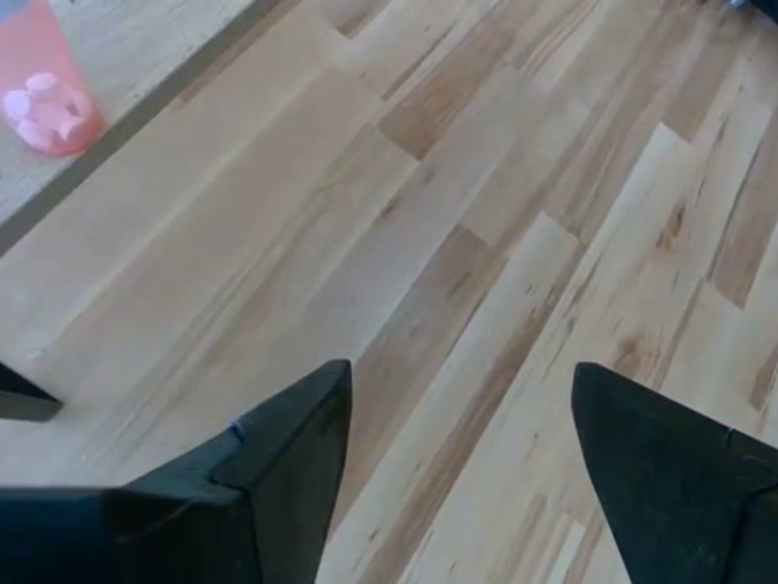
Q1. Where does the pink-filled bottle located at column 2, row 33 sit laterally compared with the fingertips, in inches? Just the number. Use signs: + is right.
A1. -4

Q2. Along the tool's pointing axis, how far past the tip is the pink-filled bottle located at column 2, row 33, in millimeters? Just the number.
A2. 27

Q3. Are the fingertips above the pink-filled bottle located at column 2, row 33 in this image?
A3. no

